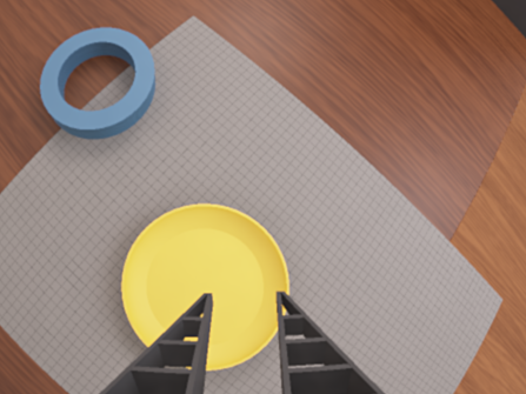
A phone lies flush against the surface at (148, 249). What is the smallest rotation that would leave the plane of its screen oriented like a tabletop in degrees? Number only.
31
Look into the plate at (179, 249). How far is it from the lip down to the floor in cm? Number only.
1.4
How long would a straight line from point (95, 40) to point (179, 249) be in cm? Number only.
21.6
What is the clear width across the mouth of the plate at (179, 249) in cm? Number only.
13.6
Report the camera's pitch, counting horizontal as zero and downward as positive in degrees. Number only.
72
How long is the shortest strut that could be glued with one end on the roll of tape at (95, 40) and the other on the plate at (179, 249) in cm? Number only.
9.1
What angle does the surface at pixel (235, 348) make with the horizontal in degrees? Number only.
33
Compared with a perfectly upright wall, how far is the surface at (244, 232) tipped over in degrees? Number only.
58
